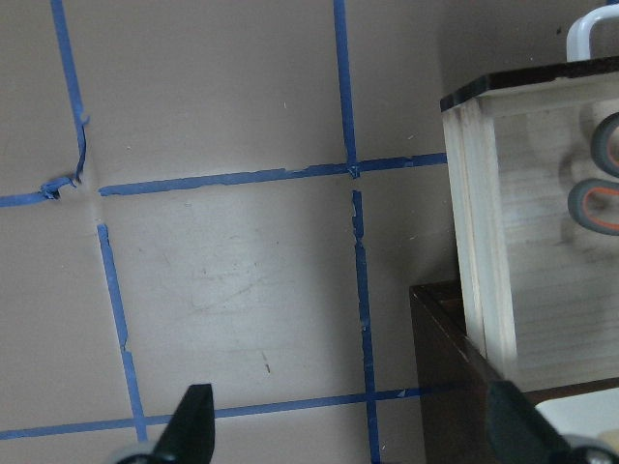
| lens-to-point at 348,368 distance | 46 centimeters. |
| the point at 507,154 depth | 31 centimeters. |
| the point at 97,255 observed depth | 43 centimeters. |
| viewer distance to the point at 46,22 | 39 centimeters. |
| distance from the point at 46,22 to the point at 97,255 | 21 centimeters. |
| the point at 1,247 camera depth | 42 centimeters. |
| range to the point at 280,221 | 43 centimeters. |
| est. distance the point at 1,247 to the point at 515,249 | 45 centimeters. |
